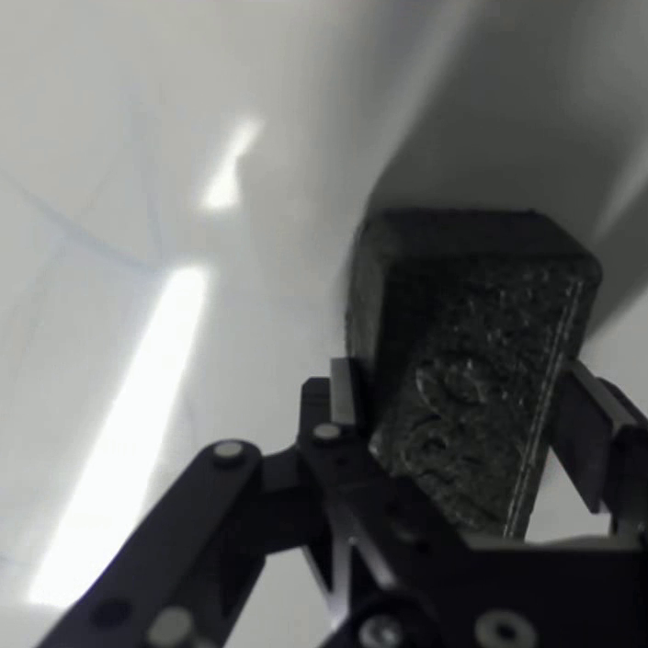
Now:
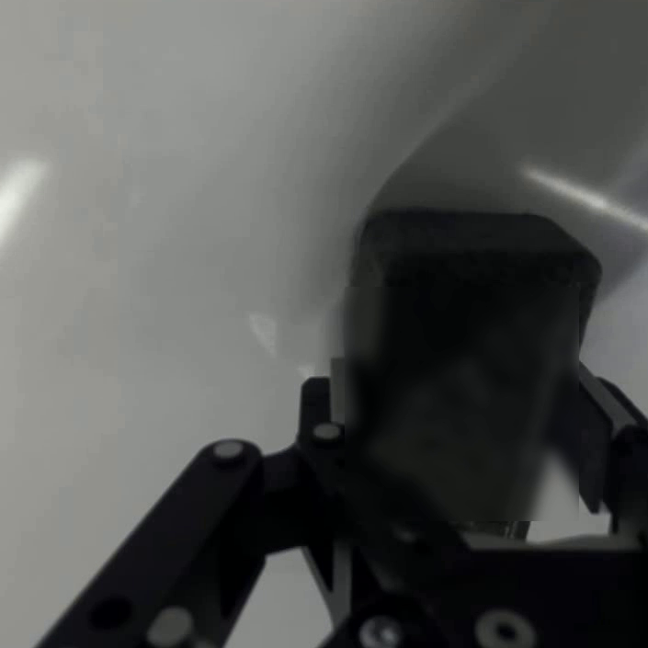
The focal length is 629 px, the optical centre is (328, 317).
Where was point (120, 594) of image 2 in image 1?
on the gripper
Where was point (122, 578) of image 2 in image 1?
on the gripper
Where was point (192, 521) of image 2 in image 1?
on the gripper
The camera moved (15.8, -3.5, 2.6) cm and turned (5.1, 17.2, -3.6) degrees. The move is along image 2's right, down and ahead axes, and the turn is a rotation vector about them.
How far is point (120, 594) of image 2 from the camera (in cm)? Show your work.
In image 1: it moves with the camera, so can't triangulate
Depth ~ 8.6 cm
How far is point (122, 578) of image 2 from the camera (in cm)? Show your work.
In image 1: it moves with the camera, so can't triangulate
Depth ~ 8.8 cm
